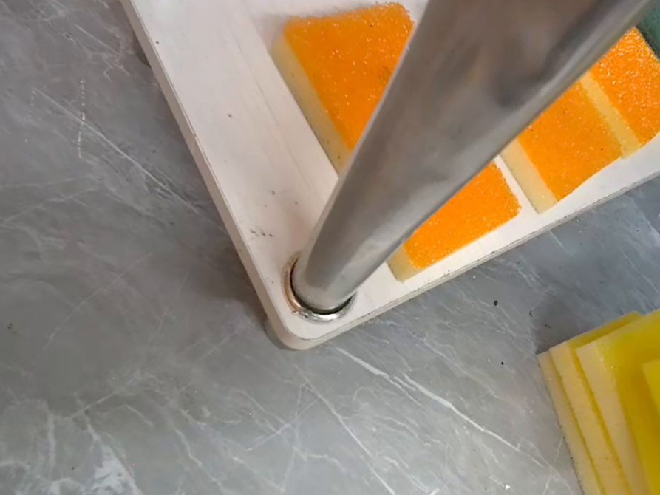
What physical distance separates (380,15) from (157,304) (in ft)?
0.555

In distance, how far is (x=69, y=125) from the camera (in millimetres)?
283

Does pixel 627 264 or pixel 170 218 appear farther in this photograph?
pixel 627 264

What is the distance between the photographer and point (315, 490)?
0.805 ft

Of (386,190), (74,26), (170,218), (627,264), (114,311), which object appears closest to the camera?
(386,190)

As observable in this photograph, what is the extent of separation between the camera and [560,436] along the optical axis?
11.48 inches

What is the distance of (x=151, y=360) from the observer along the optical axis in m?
0.250

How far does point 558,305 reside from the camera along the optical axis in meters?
0.329

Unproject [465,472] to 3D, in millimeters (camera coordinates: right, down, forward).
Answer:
(78, 121, 267)

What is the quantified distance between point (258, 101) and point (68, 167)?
10.0cm

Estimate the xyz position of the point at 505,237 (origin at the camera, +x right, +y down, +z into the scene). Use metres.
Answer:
(0.094, -0.005, 0.253)

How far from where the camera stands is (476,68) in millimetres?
89

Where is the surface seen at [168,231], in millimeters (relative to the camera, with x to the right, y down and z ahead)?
(-77, -6, 276)

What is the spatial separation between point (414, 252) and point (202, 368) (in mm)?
116

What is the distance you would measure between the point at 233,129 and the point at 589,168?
18.8cm

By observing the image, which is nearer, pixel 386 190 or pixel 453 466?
pixel 386 190

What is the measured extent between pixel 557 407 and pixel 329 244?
0.216 meters

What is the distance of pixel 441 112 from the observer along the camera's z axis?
3.97 inches

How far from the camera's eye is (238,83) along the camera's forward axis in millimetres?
241

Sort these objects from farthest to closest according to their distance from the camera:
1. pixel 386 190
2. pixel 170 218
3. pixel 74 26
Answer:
pixel 74 26
pixel 170 218
pixel 386 190

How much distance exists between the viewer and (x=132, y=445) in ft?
0.773

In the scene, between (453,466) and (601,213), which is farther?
(601,213)

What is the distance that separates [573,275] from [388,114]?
285 millimetres
